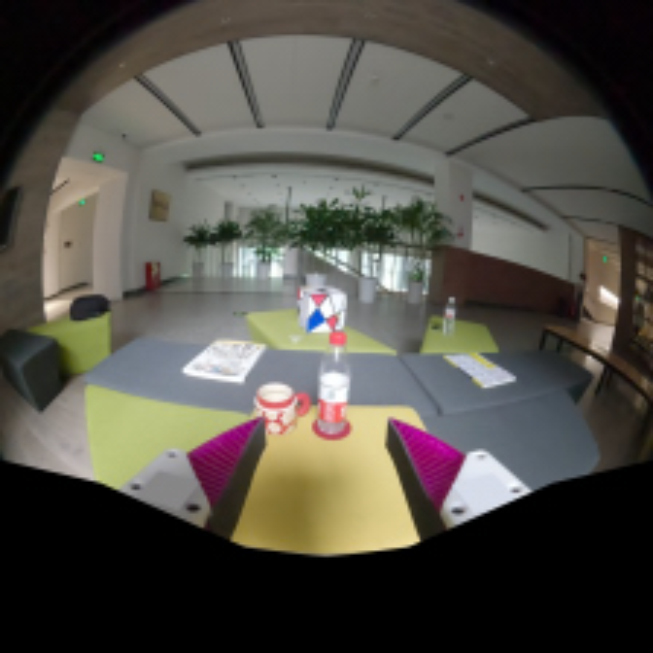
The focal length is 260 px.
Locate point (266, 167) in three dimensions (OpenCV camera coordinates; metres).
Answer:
(-1.395, -3.661, 4.971)

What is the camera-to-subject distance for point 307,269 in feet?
17.728

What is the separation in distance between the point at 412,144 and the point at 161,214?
210.89 inches

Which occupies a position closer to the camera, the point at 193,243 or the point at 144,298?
the point at 144,298

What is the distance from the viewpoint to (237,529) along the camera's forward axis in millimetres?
283

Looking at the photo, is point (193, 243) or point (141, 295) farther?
point (193, 243)

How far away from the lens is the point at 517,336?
2944mm

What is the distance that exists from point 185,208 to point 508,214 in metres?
8.985

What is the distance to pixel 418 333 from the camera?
110.16 inches

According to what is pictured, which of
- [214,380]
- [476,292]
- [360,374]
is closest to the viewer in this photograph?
[214,380]

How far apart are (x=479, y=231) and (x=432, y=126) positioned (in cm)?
642.2

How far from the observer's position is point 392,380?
893 mm

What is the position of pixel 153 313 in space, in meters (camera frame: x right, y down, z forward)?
(-2.378, -0.168, 2.893)

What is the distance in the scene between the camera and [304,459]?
455 millimetres

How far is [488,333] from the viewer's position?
157.0 centimetres

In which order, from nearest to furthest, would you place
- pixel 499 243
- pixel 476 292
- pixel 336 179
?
pixel 476 292, pixel 336 179, pixel 499 243

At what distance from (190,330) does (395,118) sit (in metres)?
4.005

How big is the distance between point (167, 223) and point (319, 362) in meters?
5.796

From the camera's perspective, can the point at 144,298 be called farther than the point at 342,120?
Yes

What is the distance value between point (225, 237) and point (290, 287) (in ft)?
7.330

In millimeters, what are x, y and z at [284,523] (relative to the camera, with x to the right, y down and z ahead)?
(-68, 313, 307)

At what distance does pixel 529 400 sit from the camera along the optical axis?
0.712m

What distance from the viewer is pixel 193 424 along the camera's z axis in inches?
21.95
